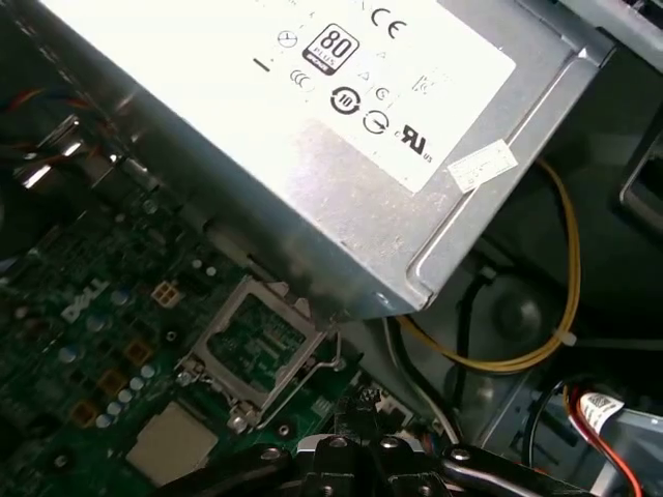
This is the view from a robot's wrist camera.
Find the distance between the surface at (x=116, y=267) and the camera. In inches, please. About 8.5 in
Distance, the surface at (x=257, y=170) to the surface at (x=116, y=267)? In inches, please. About 6.5 in
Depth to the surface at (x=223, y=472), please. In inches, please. About 3.6 in
